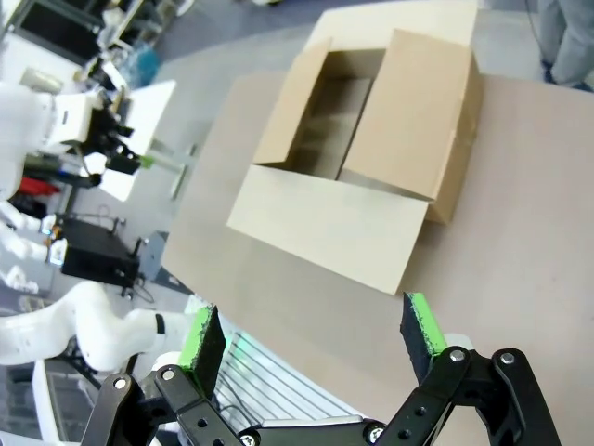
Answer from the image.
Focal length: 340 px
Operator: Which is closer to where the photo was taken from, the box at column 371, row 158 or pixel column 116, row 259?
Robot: The box at column 371, row 158
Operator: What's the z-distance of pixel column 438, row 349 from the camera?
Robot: ~4.0 in
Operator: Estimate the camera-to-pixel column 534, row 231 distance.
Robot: ~15.2 in
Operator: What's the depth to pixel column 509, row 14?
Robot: ~49.6 in
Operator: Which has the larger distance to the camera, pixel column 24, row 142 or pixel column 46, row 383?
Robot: Pixel column 46, row 383
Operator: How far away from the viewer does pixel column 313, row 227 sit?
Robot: ~19.0 in
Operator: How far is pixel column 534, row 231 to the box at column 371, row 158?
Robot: ~9.9 in
